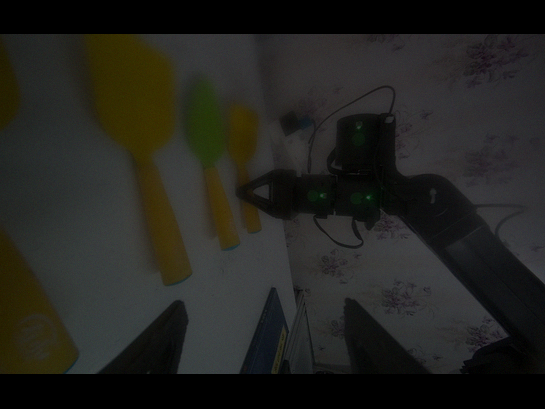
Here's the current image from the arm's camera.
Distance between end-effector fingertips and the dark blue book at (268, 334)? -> ~0.329 m
